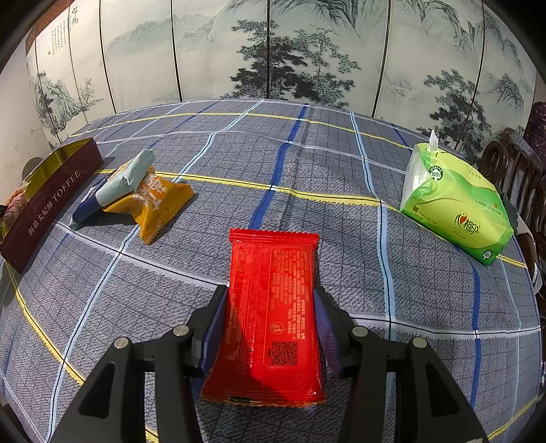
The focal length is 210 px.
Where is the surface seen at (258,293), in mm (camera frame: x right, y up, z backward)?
(-6, -32, -113)

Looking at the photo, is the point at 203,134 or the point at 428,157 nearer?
the point at 428,157

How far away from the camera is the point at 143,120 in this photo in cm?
38.3

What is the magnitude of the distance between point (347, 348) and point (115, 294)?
0.502 feet

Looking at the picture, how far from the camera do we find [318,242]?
151 millimetres

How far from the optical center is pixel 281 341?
9.5 centimetres

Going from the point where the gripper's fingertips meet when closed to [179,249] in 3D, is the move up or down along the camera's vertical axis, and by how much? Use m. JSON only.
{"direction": "up", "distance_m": 0.026}

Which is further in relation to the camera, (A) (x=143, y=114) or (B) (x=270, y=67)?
(B) (x=270, y=67)

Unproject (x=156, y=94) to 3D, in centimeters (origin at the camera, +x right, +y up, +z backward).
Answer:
(-62.3, 78.4, -84.0)

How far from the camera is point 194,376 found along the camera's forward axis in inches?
2.39

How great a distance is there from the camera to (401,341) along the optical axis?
10.1 cm

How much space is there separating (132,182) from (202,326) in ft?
0.395

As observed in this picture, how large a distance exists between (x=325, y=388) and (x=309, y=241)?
0.308ft

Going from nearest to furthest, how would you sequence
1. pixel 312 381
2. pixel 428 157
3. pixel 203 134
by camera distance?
pixel 312 381, pixel 428 157, pixel 203 134

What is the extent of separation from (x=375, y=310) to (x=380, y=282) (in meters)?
0.022

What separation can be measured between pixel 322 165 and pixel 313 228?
0.091 metres

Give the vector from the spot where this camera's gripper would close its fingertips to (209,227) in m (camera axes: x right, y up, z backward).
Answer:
(-0.048, 0.043, -0.032)

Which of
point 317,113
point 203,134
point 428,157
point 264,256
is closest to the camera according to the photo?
point 264,256

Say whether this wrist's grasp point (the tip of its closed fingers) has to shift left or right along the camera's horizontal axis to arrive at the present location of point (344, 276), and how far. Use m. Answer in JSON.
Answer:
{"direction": "right", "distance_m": 0.049}

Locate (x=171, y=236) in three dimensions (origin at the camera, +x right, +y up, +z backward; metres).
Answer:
(-0.078, -0.001, -0.156)

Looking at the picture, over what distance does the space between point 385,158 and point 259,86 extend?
769mm

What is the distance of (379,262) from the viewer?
0.459 ft

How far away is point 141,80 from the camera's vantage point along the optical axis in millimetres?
751

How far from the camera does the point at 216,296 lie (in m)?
0.103

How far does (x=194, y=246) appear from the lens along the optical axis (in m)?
0.150

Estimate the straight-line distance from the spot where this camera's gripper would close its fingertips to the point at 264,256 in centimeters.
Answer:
2.4

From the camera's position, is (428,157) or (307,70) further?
(307,70)
